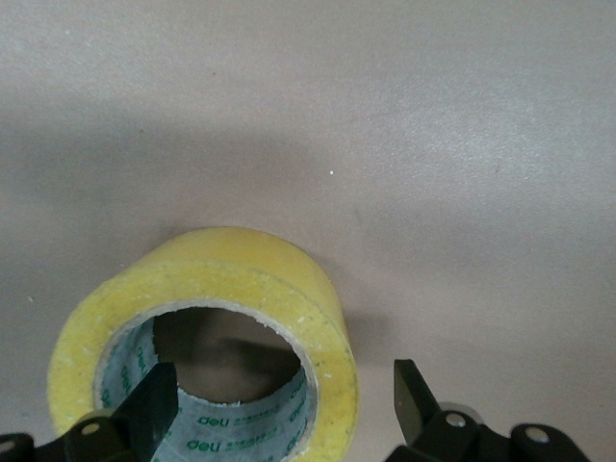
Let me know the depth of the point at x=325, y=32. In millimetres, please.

147 millimetres

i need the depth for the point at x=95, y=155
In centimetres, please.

15.5 centimetres

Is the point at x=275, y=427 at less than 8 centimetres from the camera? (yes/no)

no

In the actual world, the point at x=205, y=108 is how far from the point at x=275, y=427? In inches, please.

5.5 inches

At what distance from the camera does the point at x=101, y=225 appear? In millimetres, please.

161 millimetres

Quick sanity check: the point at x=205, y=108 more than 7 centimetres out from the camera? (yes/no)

yes

